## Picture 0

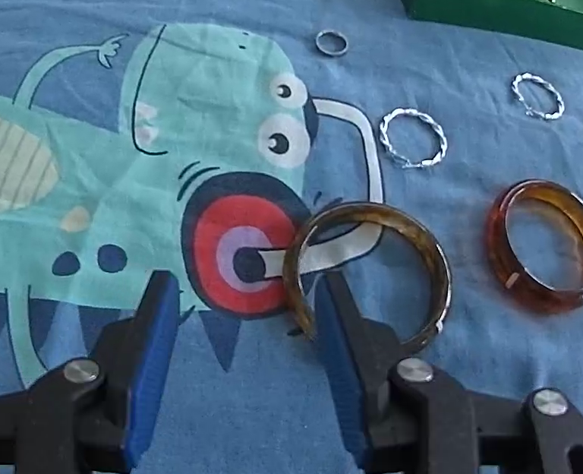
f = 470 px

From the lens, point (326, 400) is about 18.3 centimeters away.
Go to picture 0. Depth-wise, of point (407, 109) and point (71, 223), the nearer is point (71, 223).
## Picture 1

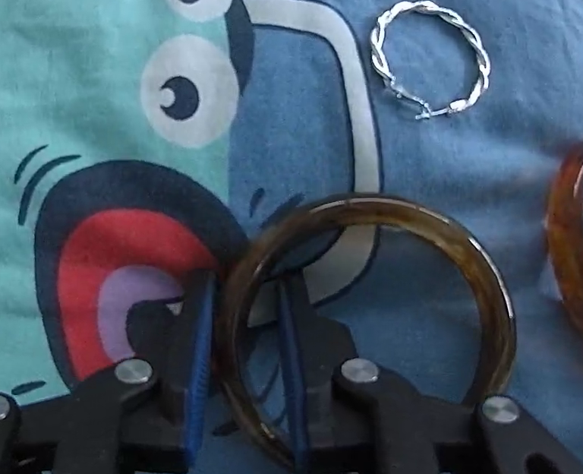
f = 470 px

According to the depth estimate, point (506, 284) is 11.5 centimeters from the camera.
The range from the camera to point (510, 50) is 12.9 centimeters.
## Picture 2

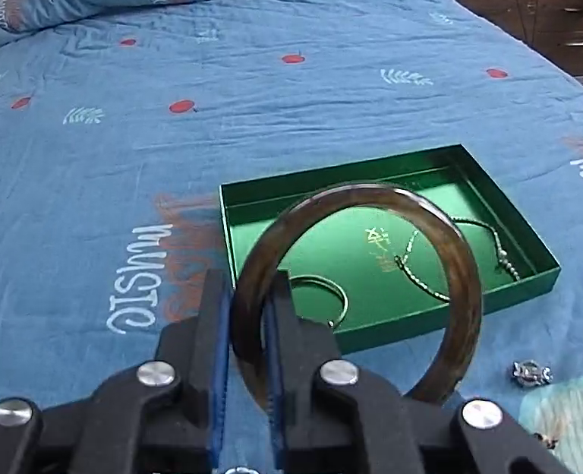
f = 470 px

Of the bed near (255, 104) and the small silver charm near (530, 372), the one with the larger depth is the bed.
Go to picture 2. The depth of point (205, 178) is 57.8 centimeters.
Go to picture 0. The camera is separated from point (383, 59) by 26.8 centimeters.
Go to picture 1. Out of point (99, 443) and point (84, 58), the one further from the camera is point (84, 58).
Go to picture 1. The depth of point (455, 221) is 11.2 centimeters.
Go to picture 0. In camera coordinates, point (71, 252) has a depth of 19.4 centimeters.
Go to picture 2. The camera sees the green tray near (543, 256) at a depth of 41.0 centimeters.
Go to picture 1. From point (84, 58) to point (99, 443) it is 10.0 centimeters.
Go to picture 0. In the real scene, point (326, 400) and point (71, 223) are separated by 13.8 centimeters, point to point.
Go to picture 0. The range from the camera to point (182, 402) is 17.5 centimeters.
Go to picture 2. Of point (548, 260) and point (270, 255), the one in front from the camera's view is point (270, 255).
